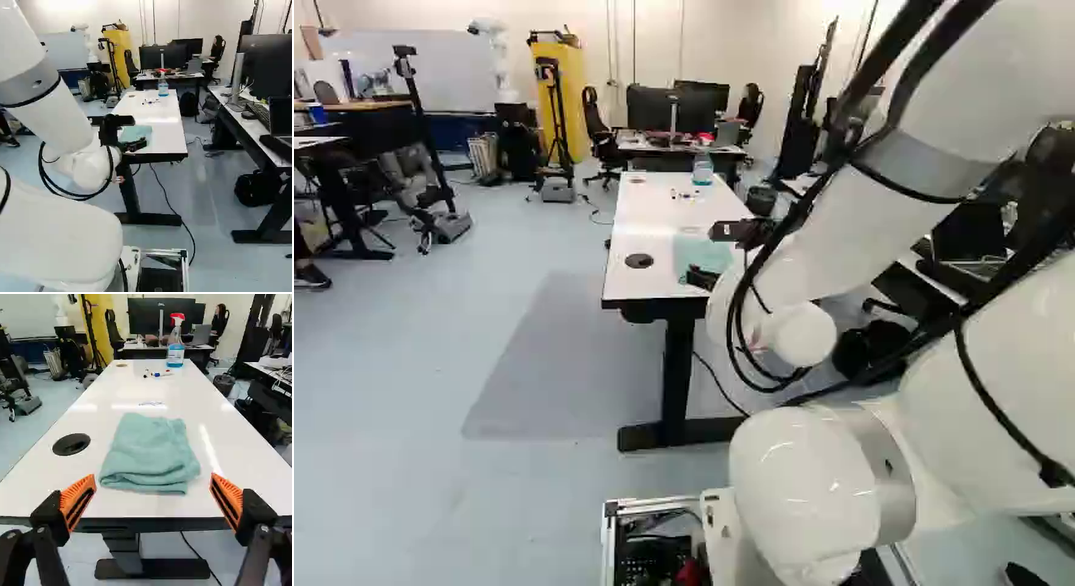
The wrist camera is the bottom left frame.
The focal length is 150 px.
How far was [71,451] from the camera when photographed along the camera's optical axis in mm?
299

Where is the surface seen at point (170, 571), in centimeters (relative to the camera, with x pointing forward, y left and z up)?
(70.6, -12.8, -67.9)

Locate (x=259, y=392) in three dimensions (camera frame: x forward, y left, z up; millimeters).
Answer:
(932, -749, 311)

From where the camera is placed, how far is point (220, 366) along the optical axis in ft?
12.854

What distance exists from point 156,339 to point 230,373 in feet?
7.590

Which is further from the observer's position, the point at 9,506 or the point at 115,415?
the point at 115,415

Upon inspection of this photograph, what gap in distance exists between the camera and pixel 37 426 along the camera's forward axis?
1.912 metres

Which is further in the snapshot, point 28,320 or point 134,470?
point 28,320

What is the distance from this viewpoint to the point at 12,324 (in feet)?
12.975

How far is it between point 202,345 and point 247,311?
319.2 centimetres

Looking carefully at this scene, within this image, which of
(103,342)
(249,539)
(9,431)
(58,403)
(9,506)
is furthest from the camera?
(103,342)

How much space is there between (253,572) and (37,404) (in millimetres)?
2858

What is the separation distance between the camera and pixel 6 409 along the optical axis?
2.322 metres

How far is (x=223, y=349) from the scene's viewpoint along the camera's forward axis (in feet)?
14.055

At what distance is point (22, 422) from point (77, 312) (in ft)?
11.907

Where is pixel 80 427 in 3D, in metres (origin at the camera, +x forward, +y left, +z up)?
(0.376, 0.165, 0.032)

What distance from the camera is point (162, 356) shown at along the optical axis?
5.812 feet

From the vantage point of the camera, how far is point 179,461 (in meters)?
0.270

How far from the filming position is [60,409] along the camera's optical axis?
225.5 centimetres

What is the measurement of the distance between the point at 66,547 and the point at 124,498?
37.31 inches

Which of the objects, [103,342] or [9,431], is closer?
[9,431]

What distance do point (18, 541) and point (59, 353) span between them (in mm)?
4248

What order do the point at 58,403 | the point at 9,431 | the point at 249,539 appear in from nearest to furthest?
the point at 249,539 → the point at 9,431 → the point at 58,403
